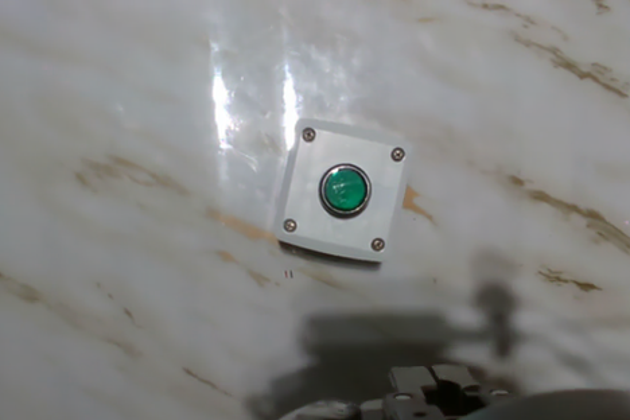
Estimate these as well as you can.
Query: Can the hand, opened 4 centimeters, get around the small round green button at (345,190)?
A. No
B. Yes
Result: B.
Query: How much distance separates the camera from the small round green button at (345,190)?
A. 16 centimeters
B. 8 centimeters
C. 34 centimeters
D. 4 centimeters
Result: C.
